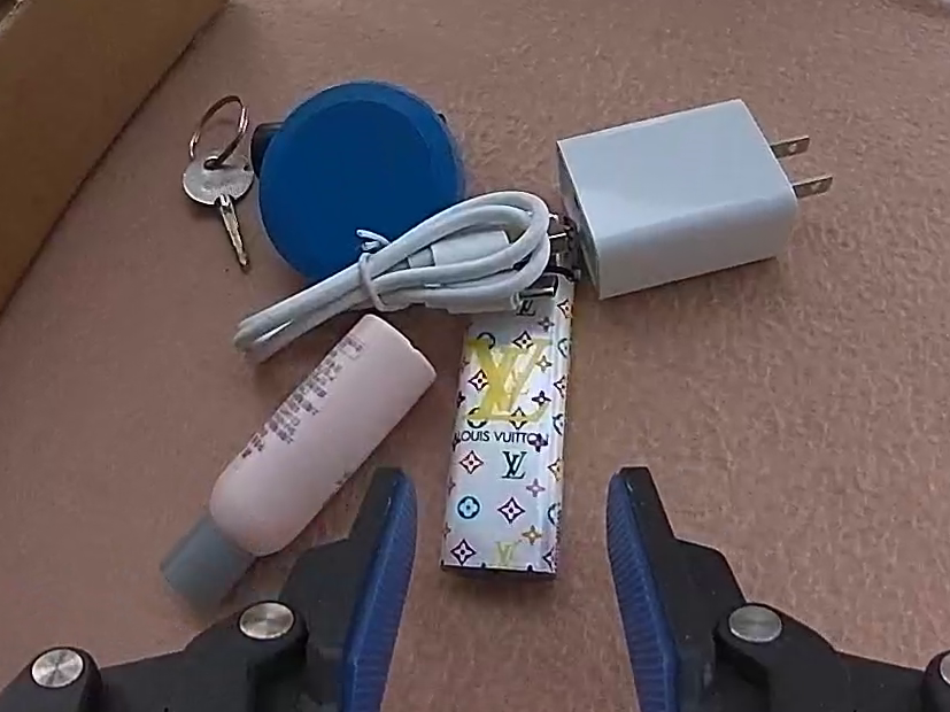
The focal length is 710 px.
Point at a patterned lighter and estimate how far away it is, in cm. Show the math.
Location: (509, 445)
Endpoints: (455, 419), (565, 428)
Span in pixels = √((565 − 455)² + (428 − 419)²) = 110 px
Actual span ≈ 2.2 cm
Depth = focal length × actual span ÷ span in pixels = 710 × 2.2 ÷ 110 = 14.2 cm
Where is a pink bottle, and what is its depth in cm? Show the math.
Location: (323, 439)
Endpoints: (254, 434), (329, 500)
Span in pixels = √((329 − 254)² + (500 − 434)²) = 100 px
Actual span ≈ 2.0 cm
Depth = focal length × actual span ÷ span in pixels = 710 × 2.0 ÷ 100 = 14.2 cm
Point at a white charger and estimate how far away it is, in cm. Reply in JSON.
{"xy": [676, 198], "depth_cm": 14.6}
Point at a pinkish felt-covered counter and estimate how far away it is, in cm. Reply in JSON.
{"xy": [909, 312], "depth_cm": 15.1}
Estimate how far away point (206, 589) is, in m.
0.127
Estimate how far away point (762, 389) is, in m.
0.147
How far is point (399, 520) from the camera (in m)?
0.102
